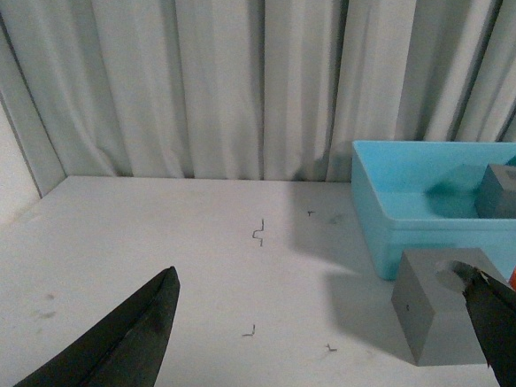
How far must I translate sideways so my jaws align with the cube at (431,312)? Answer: For the cube at (431,312): 5.0 inches to the right.
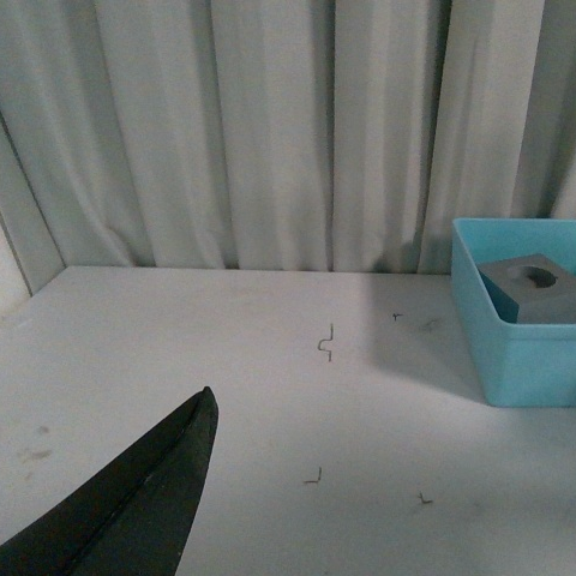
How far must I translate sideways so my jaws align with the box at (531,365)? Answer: For the box at (531,365): 5.8 inches to the right.
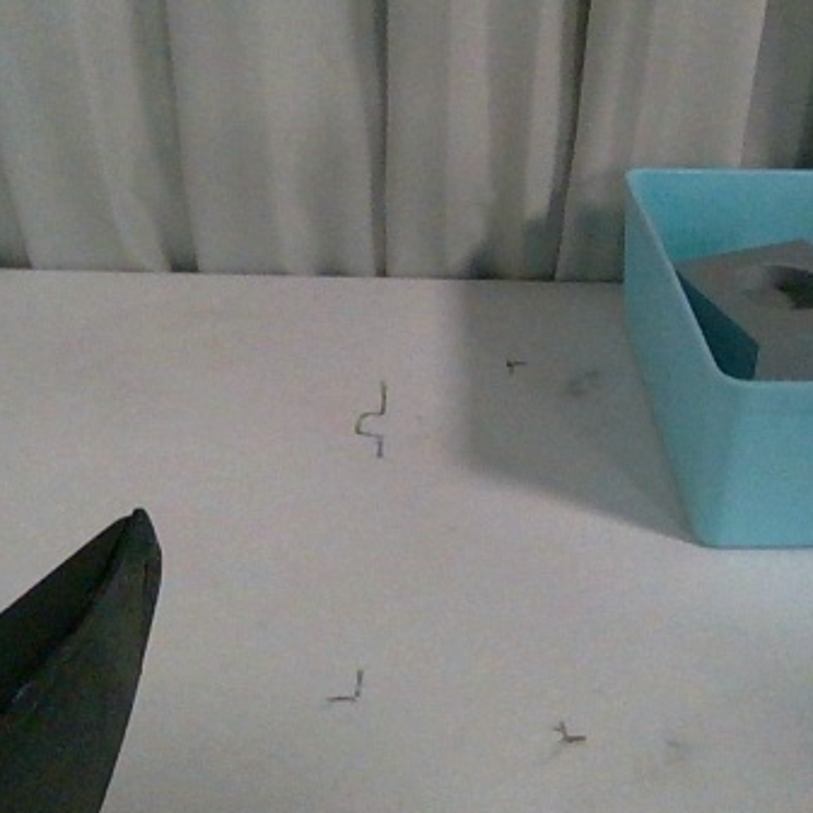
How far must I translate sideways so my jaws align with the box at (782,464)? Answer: For the box at (782,464): 5.7 inches to the right.
